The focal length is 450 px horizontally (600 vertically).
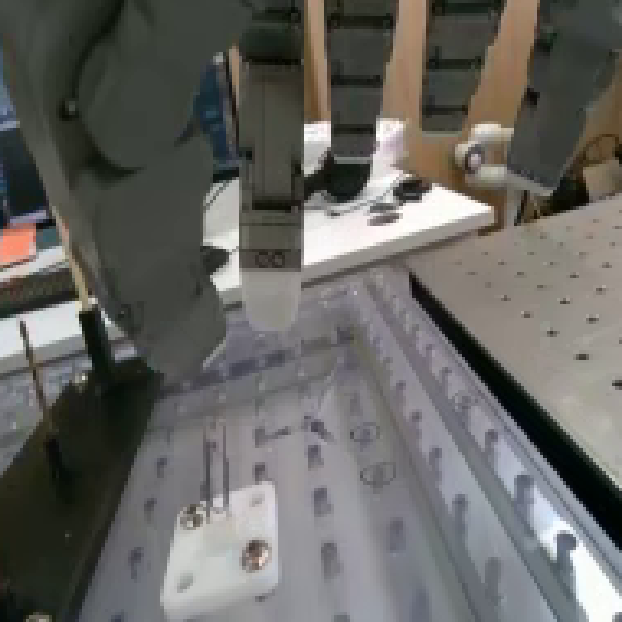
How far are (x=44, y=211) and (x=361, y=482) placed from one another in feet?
3.346

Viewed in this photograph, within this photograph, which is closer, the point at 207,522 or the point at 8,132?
the point at 207,522

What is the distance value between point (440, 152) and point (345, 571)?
8.641 ft

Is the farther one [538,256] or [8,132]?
[8,132]

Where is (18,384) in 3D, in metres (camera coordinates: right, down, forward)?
(-0.225, 0.042, 0.357)

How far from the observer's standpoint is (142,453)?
0.791 feet

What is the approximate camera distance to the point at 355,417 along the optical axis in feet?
0.730

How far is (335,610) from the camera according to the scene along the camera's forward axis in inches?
5.66

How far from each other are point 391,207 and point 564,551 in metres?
0.722

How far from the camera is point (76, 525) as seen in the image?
0.196 metres

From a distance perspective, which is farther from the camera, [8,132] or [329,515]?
[8,132]

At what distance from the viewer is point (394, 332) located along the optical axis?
0.284 m

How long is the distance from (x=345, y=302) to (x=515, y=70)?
2763 mm

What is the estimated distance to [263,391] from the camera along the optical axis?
26.4 centimetres

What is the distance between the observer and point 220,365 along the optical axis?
1.003ft

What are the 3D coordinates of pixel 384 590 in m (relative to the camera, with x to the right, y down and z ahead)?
(0.024, 0.068, 0.145)

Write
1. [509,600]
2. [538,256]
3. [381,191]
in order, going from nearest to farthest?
[509,600] < [538,256] < [381,191]

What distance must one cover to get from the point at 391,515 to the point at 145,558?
0.317ft

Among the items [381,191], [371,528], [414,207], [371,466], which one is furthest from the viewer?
[381,191]

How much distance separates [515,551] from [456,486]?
0.102 ft

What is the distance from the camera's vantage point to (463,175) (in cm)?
259.4

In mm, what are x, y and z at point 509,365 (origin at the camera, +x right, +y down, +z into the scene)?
(103, 21, 228)

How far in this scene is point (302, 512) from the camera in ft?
0.592
